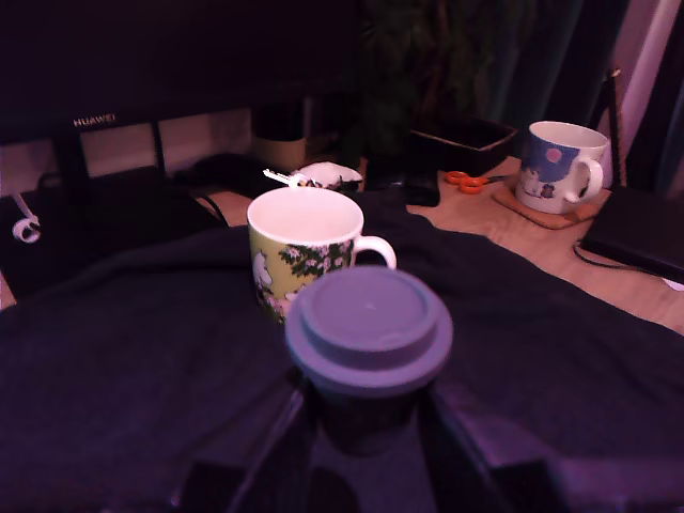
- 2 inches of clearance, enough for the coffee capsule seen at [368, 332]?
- yes
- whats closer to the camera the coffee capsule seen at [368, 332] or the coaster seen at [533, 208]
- the coffee capsule
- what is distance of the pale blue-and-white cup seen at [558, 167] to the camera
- 51.0 centimeters
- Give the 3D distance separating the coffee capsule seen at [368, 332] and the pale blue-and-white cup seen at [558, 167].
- 48.4 centimeters
